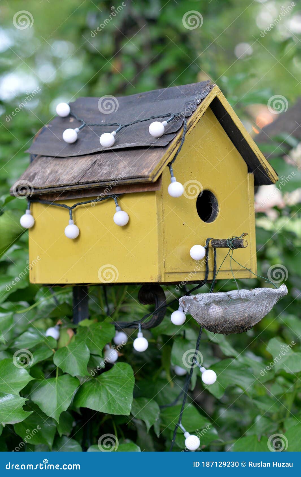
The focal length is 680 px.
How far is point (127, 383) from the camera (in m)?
0.802
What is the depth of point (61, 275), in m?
0.856
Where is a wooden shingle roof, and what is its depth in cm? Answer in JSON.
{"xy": [130, 142], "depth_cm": 79.1}
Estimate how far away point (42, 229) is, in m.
0.882
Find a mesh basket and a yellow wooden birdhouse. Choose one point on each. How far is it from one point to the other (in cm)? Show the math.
Mesh basket: pixel (231, 308), depth ≈ 73.2 cm
Yellow wooden birdhouse: pixel (142, 188), depth ≈ 76.0 cm
Gap in the image plane ≈ 16.2 cm
Depth gap = 76.0 − 73.2 = 2.8 cm
Total distance = √(gap in the image plane² + depth gap²) = √(16.2² + 2.8²) = 16.4 cm
